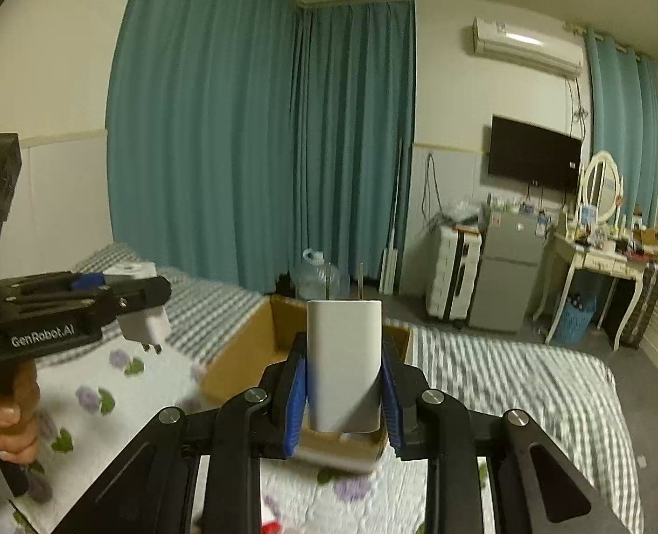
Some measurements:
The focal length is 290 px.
Point column 164, row 271 and point column 231, row 113 differ in depth, and the closer of them is point column 164, row 271.
Of point column 277, row 353 and point column 150, row 59, nearest the camera position is point column 277, row 353.
Seen from the camera, point column 381, row 135 lies at a depth of 195.7 centimeters.
The camera sees point column 504, row 207 at a depth of 150.6 centimeters.
